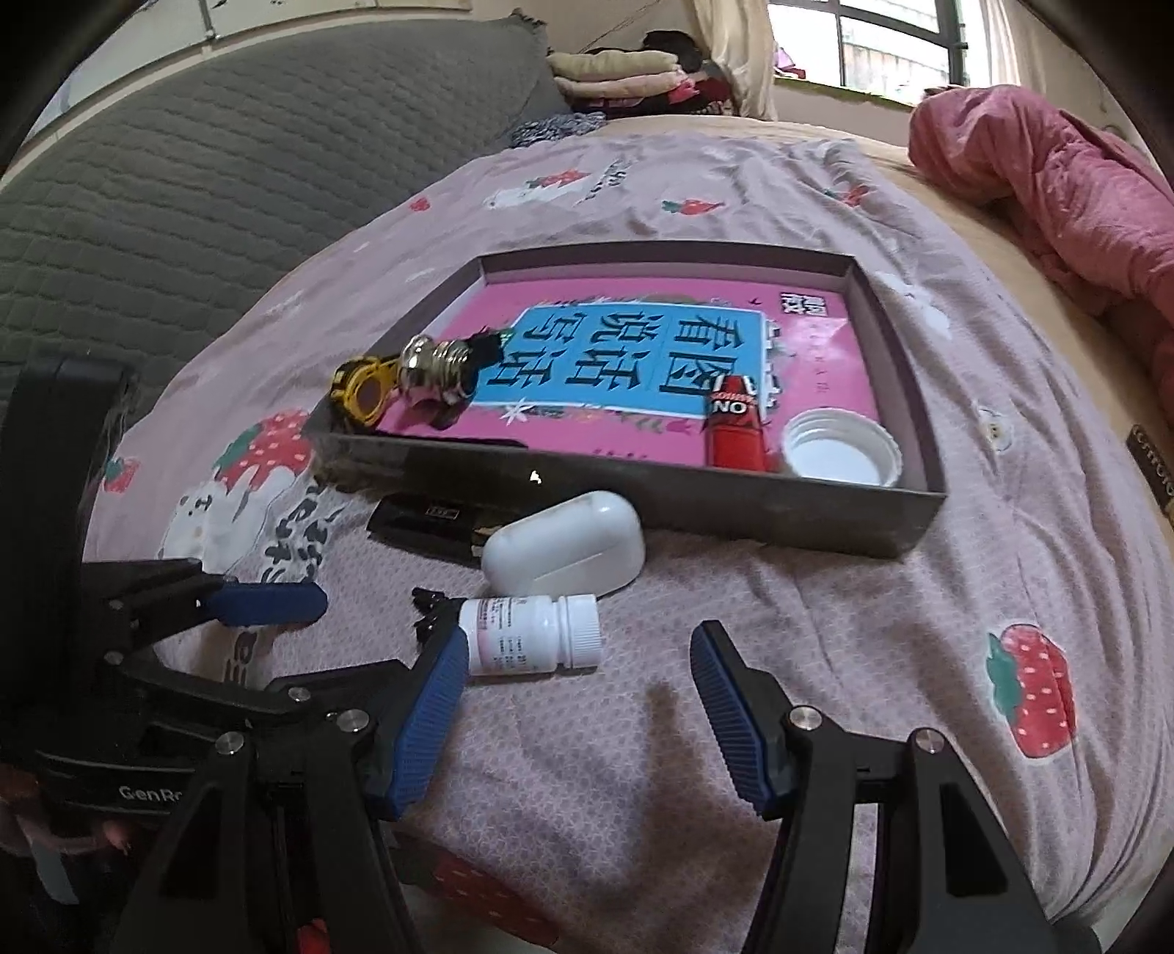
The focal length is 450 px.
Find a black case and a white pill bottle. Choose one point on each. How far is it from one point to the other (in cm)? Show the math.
Black case: at (426, 518), depth: about 19.0 cm
White pill bottle: at (533, 632), depth: about 14.1 cm
Gap across the image: about 6.4 cm
Depth gap = 19.0 - 14.1 = 4.9 cm
Total distance = sqrt(gap across the image^2 + depth gap^2) = sqrt(6.4^2 + 4.9^2) = 8.1 cm
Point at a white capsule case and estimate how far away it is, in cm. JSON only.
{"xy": [566, 544], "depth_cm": 15.3}
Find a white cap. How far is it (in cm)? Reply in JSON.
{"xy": [841, 448], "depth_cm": 15.9}
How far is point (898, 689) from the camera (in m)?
0.121
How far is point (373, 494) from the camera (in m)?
0.218
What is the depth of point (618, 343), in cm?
24.9
